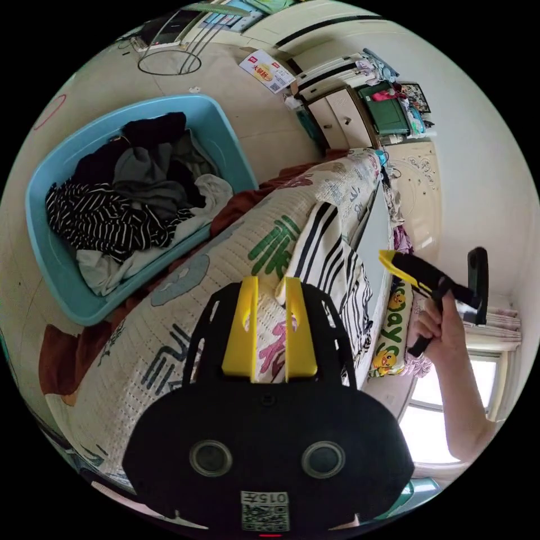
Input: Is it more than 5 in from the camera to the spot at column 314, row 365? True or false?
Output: false
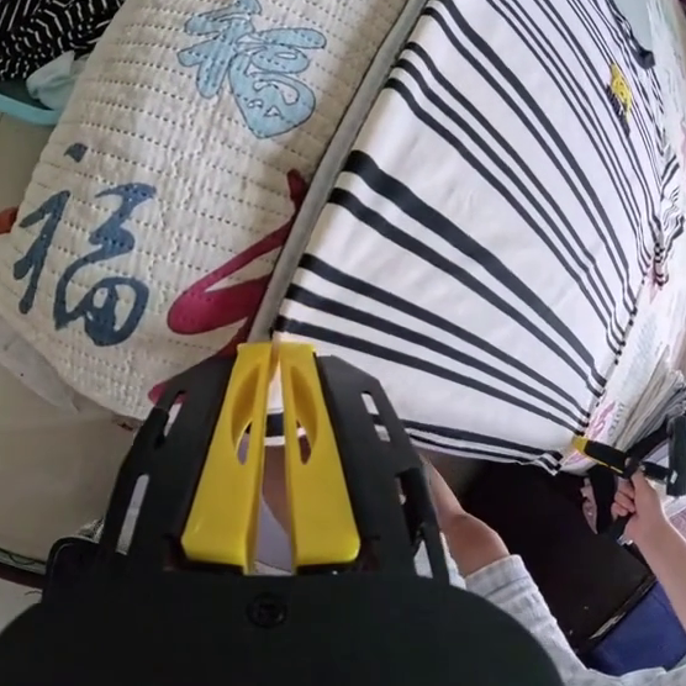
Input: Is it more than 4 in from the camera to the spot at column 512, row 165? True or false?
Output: true
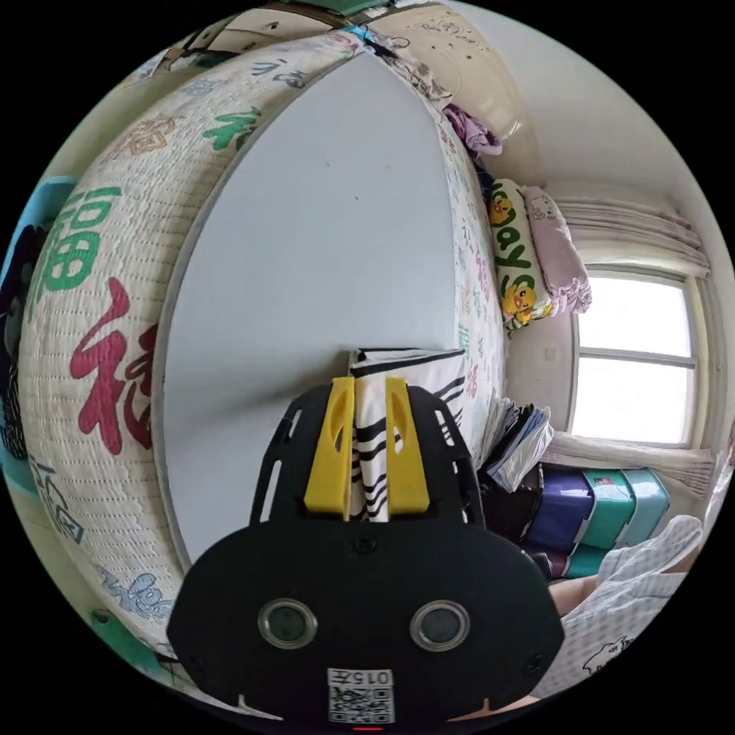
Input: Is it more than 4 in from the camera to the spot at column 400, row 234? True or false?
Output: true
